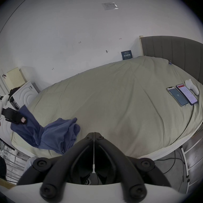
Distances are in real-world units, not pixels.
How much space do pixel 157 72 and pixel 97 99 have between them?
495 millimetres

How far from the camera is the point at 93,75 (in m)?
0.742

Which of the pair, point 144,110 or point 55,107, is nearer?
point 144,110

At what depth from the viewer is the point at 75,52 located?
3.185ft

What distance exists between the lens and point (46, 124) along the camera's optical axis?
0.364 metres

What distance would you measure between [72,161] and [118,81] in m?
0.512

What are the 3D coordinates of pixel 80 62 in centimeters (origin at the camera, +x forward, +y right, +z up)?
(108.0, -32.6, 63.1)

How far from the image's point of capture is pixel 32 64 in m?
0.940

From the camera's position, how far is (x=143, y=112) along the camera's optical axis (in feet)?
0.885

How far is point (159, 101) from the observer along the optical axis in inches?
10.94

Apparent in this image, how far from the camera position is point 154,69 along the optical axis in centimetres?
48.0

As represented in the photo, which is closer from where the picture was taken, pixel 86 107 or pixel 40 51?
pixel 86 107

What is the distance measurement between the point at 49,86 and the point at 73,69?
21.26 inches

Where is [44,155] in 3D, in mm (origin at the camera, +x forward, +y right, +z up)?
(217, -254, -250)

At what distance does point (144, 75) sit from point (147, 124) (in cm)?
37.6

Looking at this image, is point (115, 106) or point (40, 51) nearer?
point (115, 106)

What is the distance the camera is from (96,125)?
0.950 ft
